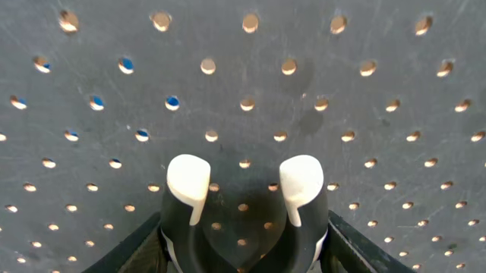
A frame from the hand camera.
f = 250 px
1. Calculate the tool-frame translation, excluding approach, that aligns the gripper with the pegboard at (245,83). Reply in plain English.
Approximately 0.2 centimetres to the right and 5.4 centimetres up.
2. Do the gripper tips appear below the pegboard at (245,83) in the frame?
Yes.
